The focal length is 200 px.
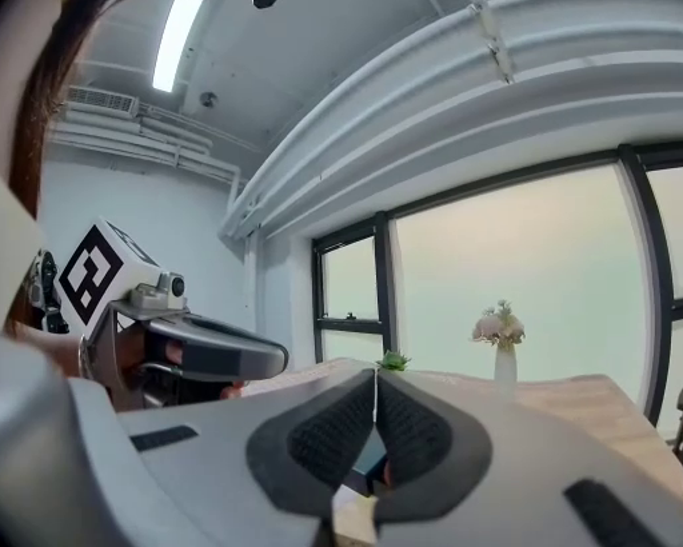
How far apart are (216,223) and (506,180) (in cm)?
303.7

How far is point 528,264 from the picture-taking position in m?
0.819

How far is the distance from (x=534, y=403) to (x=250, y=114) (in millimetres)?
3345

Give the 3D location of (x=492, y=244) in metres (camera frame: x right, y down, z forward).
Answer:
(0.893, -0.174, 0.982)

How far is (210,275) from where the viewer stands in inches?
92.01

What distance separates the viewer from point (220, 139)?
2278 millimetres

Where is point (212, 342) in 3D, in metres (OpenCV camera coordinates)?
(-0.087, 0.045, 0.124)

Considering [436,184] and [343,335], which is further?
[343,335]

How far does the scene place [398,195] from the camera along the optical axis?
4.188 feet

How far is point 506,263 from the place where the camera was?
918mm

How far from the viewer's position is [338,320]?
6.284 feet

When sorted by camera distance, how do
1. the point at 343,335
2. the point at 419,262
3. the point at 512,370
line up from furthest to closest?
the point at 343,335 → the point at 419,262 → the point at 512,370

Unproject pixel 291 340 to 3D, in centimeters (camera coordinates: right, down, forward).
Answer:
(-50.4, 66.0, 194.5)

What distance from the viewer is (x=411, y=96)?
711 mm

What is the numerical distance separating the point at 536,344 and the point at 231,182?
339.8 centimetres

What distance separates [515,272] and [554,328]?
0.386 meters

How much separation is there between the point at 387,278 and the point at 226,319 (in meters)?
2.066

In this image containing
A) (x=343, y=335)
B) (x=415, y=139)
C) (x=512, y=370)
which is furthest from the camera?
(x=343, y=335)

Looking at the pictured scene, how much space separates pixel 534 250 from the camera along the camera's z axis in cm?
79.8

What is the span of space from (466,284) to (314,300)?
1.517m

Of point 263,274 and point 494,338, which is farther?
point 263,274

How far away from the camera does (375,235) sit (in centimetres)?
157.0

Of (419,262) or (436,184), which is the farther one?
(419,262)
